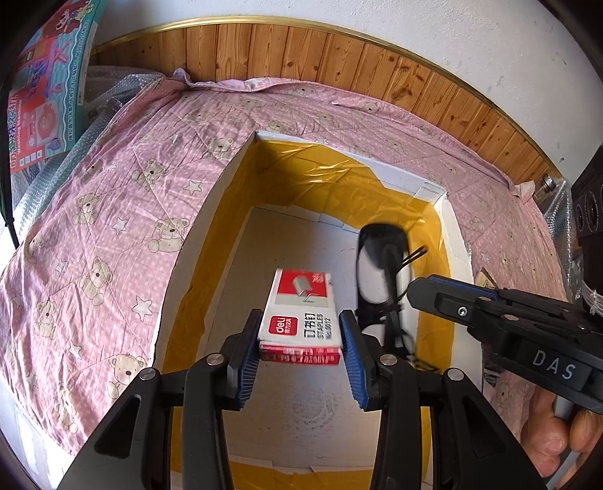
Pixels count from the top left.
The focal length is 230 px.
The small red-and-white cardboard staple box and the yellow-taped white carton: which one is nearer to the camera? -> The small red-and-white cardboard staple box.
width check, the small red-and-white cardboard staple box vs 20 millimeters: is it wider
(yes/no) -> Yes.
